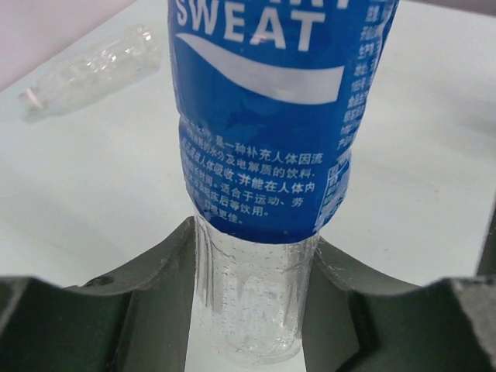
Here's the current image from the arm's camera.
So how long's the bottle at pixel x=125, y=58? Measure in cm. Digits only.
20.9
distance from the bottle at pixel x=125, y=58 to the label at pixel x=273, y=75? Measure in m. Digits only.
0.472
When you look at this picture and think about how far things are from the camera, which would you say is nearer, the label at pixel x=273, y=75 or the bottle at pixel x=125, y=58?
label
